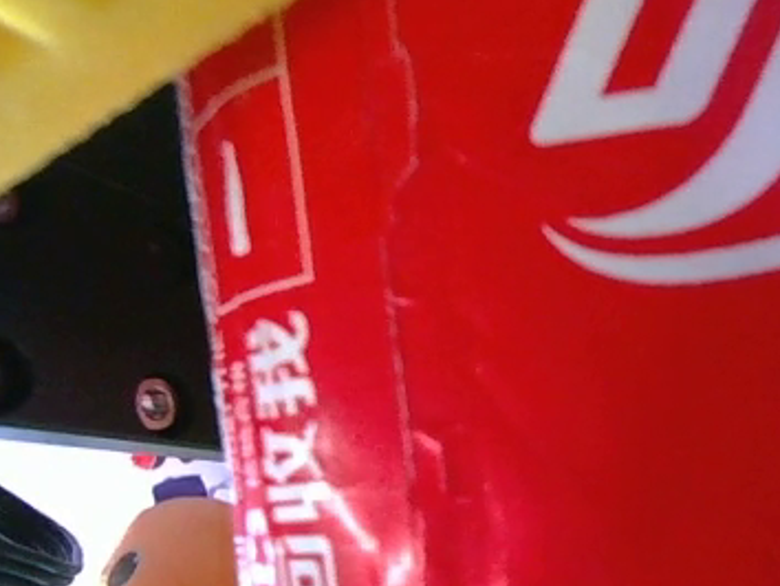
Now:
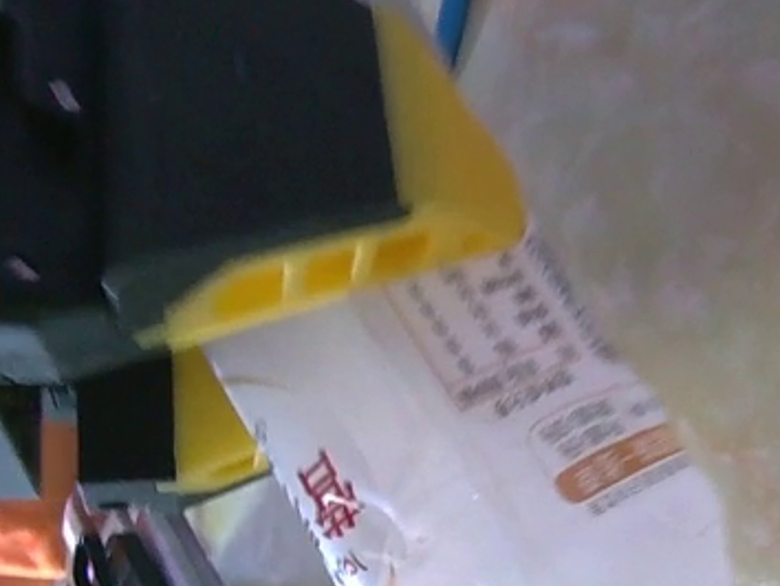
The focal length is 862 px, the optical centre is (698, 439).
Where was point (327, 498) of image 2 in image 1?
moved
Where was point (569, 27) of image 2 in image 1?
out of view
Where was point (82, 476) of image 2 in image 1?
moved
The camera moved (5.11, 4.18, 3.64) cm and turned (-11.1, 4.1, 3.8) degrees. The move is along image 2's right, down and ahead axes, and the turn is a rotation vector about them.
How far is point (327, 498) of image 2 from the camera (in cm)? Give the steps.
Same point in image 1: it moved, so can't triangulate
Depth by eye ≈ 13.8 cm
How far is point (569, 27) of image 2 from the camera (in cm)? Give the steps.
Same point in image 1: out of view, so can't triangulate
Depth by eye ≈ 27.3 cm
